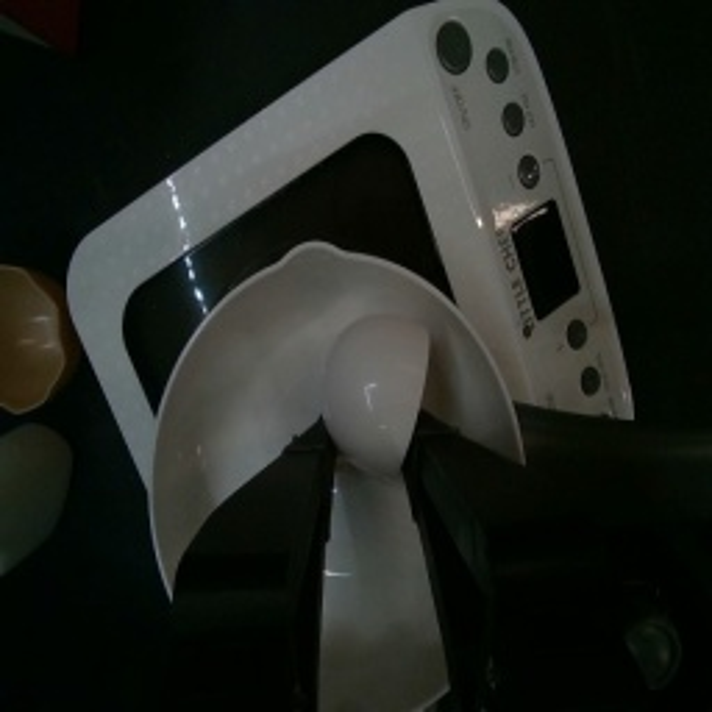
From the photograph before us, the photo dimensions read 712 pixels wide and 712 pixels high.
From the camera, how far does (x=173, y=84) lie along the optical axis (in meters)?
0.172

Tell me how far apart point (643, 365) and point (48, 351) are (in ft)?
0.815

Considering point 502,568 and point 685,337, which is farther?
point 685,337

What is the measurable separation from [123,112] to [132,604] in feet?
0.552

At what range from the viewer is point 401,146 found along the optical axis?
146 millimetres

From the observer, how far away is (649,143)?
17.1 centimetres

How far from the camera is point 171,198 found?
5.81 inches

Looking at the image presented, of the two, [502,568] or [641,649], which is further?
[641,649]

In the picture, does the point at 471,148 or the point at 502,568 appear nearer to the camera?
the point at 502,568

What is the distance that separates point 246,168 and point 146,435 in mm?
82

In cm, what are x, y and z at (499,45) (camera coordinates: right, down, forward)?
(4.8, -8.1, 14.8)

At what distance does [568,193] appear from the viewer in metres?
0.157

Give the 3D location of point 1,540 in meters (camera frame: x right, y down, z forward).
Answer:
(-0.134, 0.051, 0.163)

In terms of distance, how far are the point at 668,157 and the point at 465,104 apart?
9.1cm

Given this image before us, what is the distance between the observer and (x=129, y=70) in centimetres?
17.2

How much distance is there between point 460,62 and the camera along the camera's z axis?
0.146 m

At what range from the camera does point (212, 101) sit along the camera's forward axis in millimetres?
173
